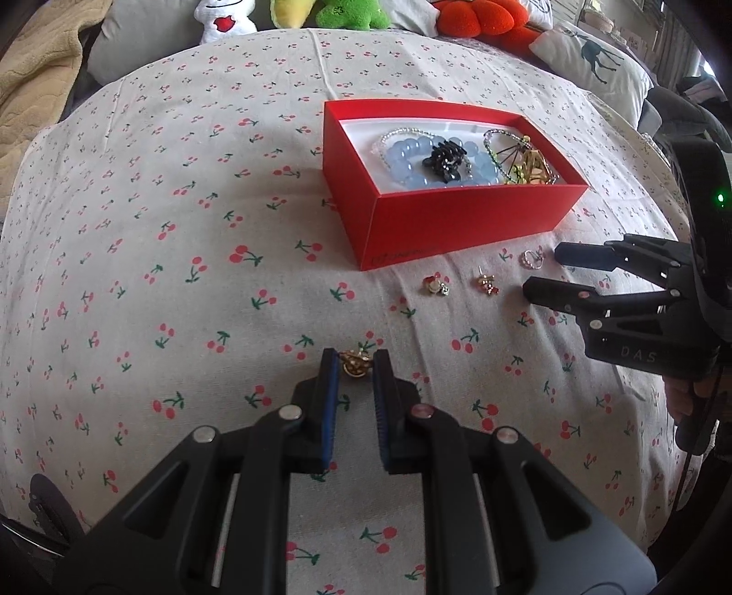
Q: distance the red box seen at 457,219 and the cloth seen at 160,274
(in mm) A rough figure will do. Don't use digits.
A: one hundred sixty-nine millimetres
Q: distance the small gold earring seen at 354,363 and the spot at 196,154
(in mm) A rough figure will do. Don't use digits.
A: two hundred seven millimetres
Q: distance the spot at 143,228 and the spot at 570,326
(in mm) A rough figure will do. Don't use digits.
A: two hundred ninety-seven millimetres
